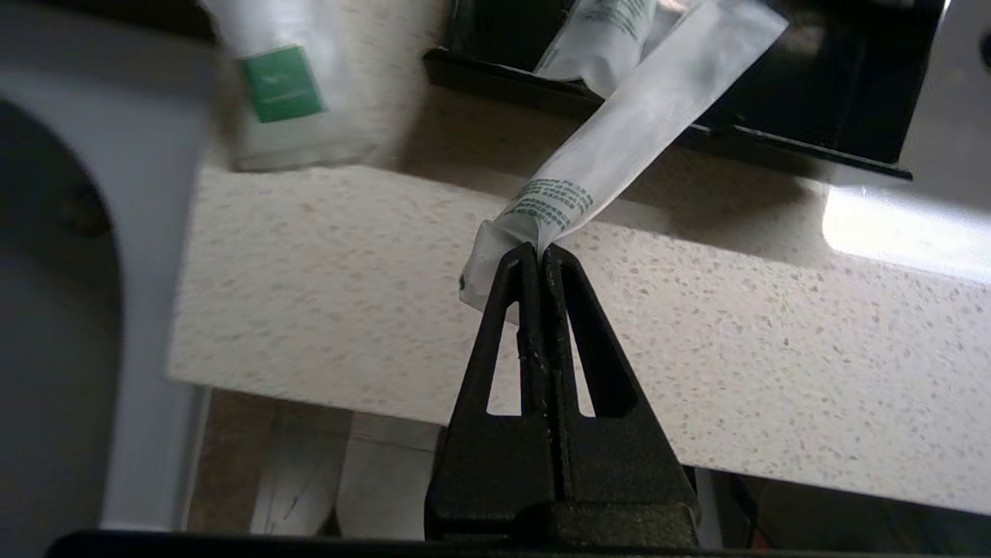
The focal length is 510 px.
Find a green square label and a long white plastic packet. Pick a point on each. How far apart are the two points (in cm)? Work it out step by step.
Green square label: pixel (276, 70), depth ≈ 20.7 cm
Long white plastic packet: pixel (586, 157), depth ≈ 13.6 cm
Difference across the image ≈ 12.7 cm
Depth difference = 20.7 - 13.6 = 7.1 cm
Distance = √(difference across the image² + depth difference²) = √(12.7² + 7.1²) = 14.5 cm
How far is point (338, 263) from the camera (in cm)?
25.0
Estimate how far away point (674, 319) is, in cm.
26.6
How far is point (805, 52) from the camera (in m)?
0.25
